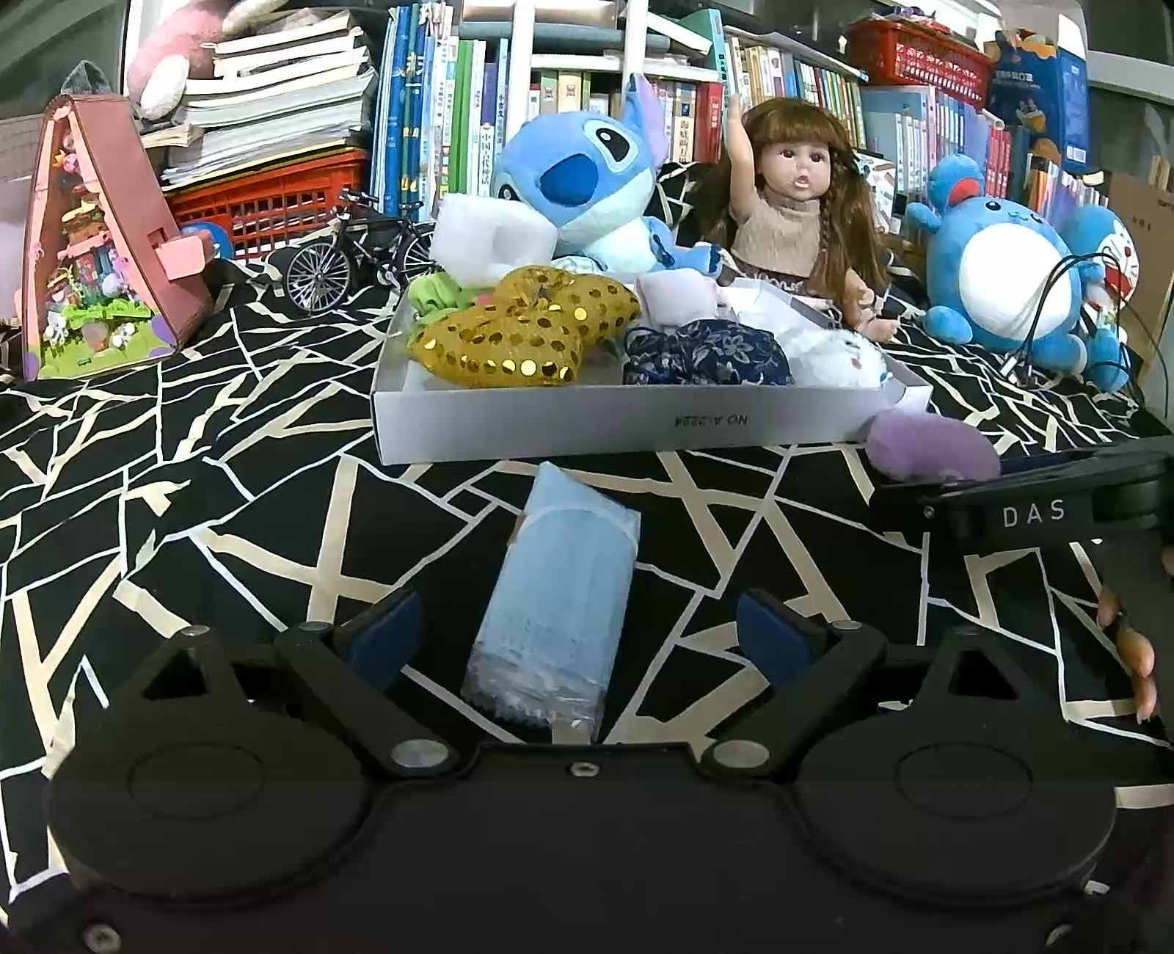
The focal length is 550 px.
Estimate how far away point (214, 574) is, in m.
0.160
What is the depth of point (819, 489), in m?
0.230
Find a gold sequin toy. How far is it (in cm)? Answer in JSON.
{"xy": [514, 338], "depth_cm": 22.2}
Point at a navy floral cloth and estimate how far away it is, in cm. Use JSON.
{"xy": [705, 357], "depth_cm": 26.5}
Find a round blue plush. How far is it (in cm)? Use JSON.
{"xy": [1006, 287], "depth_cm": 41.6}
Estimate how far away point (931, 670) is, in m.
0.070
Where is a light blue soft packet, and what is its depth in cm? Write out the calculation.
Location: (558, 588)
Edges: (495, 583), (622, 628)
Size in the image = √((622 - 495)² + (628 - 583)²) = 135 px
Actual size ≈ 3.8 cm
Distance from the camera = focal length · actual size / size in the image = 550 · 3.8 / 135 = 15.5 cm
